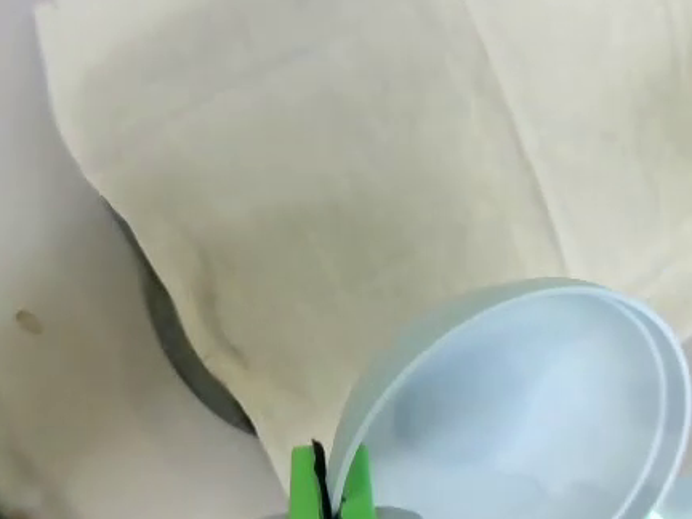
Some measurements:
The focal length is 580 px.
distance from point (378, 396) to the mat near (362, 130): 7 inches
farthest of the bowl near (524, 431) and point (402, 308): point (402, 308)
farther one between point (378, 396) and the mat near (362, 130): the mat near (362, 130)
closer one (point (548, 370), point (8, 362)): point (548, 370)
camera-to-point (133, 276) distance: 11 inches
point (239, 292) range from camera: 11 inches
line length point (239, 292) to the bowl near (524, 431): 6 inches
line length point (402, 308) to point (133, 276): 6 inches
